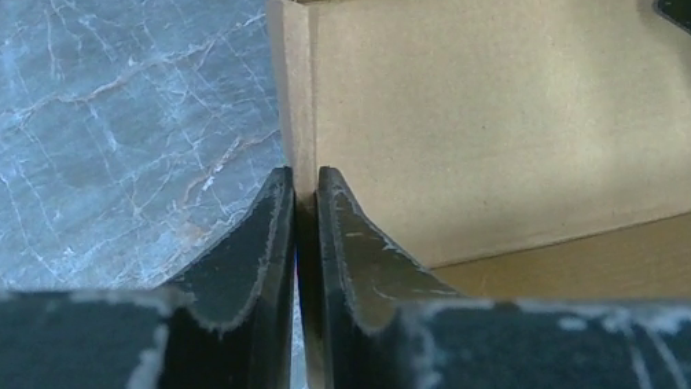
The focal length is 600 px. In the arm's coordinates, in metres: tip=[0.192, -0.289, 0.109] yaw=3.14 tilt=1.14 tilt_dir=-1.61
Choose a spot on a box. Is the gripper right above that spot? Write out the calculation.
Box: at (565, 153)
Going straight down, the gripper lands at: (289, 215)
Gap right in the image ≈ 0.082 m
Gap up in the image ≈ 0.013 m
Image right, in the arm's axes = (cos(yaw), sin(yaw)) = (cos(3.14), sin(3.14)) = (-1.000, 0.002)
Image up, in the arm's axes = (-sin(yaw), cos(yaw)) = (-0.002, -1.000)
Move = gap right × image right + gap up × image up = 0.082 × (-1.000, 0.002) + 0.013 × (-0.002, -1.000) = (-0.082, -0.013) m
Target = tip + move = (0.192, -0.289) + (-0.082, -0.013) = (0.110, -0.302) m
Distance to move = √((-0.082)² + (-0.013)²) = 0.083 m
Lined up (within 0.02 m)? 0.083 ≥ 0.02, so no
